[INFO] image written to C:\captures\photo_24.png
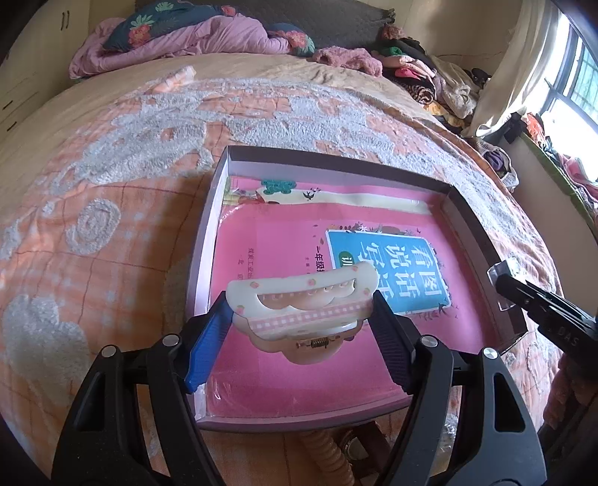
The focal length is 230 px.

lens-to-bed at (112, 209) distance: 17 centimetres
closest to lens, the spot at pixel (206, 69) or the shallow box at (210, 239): the shallow box at (210, 239)
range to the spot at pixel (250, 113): 35 centimetres
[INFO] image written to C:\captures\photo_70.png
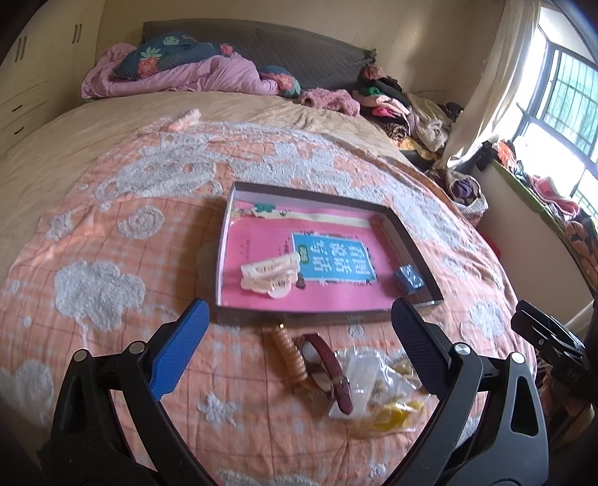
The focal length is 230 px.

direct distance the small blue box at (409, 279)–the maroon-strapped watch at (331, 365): 19 centimetres
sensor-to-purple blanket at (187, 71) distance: 98 centimetres
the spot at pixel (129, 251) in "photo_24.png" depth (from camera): 15 centimetres
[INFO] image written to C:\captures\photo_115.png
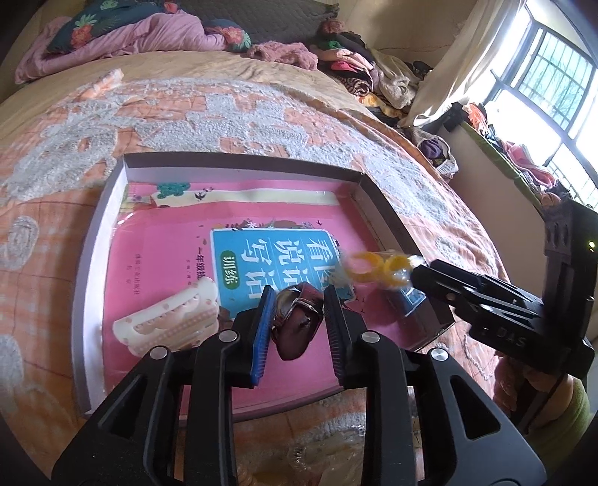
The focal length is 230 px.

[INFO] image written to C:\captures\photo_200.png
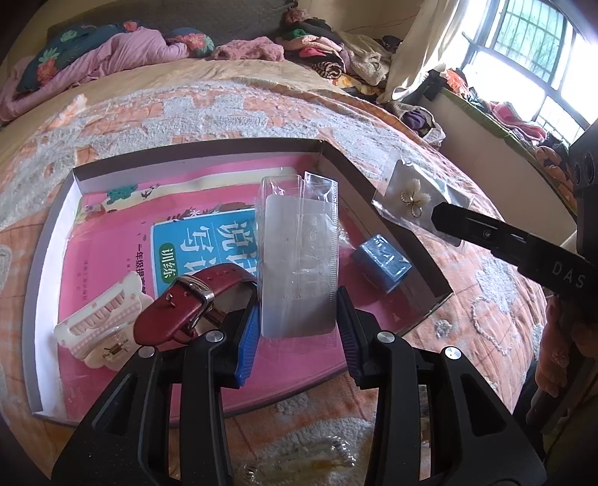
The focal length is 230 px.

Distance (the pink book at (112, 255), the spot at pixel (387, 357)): 19 centimetres
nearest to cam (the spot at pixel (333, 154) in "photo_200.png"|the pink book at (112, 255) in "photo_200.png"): the pink book at (112, 255) in "photo_200.png"
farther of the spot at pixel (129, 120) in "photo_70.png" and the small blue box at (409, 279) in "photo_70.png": the spot at pixel (129, 120) in "photo_70.png"
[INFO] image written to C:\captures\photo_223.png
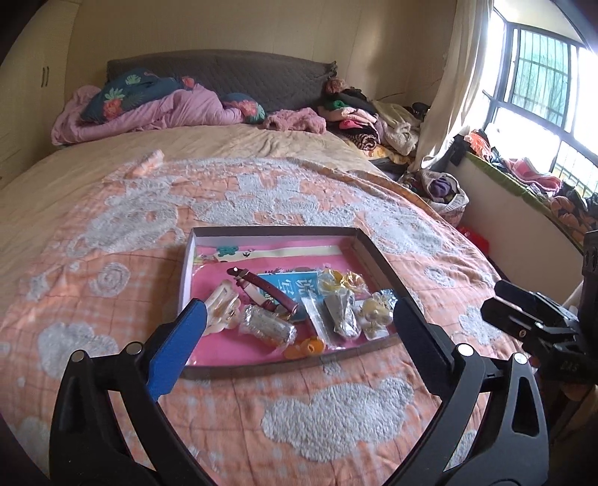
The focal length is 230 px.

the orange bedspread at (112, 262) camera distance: 27 centimetres
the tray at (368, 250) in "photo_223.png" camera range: 40 centimetres
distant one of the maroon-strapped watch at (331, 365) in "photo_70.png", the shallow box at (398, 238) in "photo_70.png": the shallow box
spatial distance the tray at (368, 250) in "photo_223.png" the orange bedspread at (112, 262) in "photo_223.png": 43 centimetres
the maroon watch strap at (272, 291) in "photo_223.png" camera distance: 26 centimetres
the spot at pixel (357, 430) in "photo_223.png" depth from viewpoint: 17 centimetres
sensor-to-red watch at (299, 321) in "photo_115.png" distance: 10 centimetres
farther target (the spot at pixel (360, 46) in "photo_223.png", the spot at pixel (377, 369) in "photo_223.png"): the spot at pixel (360, 46) in "photo_223.png"
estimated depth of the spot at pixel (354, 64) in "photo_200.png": 123 centimetres
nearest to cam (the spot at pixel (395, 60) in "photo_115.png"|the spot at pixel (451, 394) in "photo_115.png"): the spot at pixel (451, 394) in "photo_115.png"
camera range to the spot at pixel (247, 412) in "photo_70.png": 16 centimetres
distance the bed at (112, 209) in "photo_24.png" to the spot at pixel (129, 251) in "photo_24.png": 6 centimetres
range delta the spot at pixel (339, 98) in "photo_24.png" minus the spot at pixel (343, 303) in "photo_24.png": 42 centimetres
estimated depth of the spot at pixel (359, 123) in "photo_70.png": 120 centimetres
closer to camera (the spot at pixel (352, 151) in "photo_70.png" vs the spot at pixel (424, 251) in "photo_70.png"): the spot at pixel (424, 251) in "photo_70.png"
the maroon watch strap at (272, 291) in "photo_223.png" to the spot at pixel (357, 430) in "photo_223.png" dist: 19 centimetres
